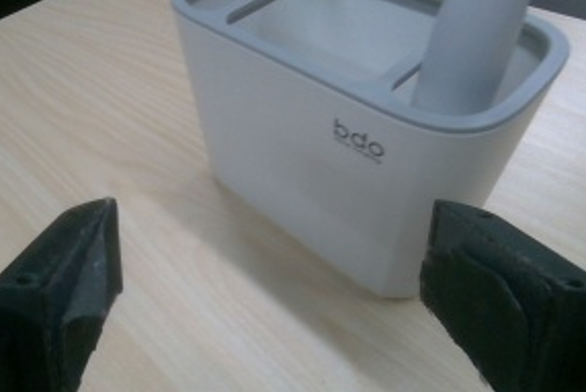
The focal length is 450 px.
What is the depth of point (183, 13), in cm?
18.7
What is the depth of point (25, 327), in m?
0.066
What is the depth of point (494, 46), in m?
0.124
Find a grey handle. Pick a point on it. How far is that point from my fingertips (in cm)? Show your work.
Where the fingertips would meet: pixel (265, 229), depth ≈ 11.2 cm
Grey handle: pixel (474, 31), depth ≈ 12.2 cm
Forward = object depth - fingertip depth = 12.2 - 11.2 = 1.0 cm
Right of the fingertips ≈ 5.9 cm
Down from the fingertips ≈ -5.4 cm
Total distance = √(forward² + right² + down²) = √(1.0² + 5.9² + (-5.4)²) = 8.1 cm
